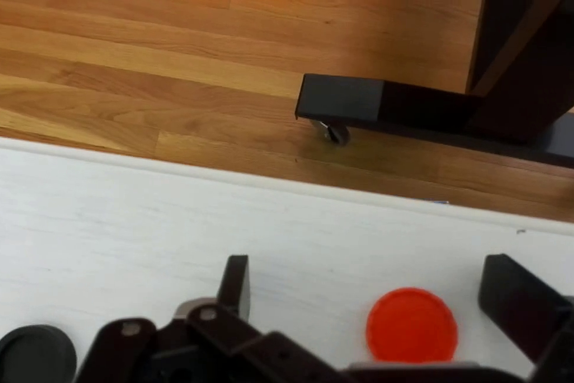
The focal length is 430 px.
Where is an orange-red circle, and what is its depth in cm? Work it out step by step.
Pixel: (413, 332)
Edges: (367, 325), (456, 325)
Size in the image = 456 - 367 = 89 px
True size ≈ 3.1 cm
Depth = focal length · true size / size in the image = 430 · 3.1 / 89 = 15.0 cm
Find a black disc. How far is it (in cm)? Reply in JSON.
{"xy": [31, 367], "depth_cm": 16.2}
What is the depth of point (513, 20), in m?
0.729
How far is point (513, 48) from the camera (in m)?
0.488
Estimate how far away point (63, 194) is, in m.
0.178
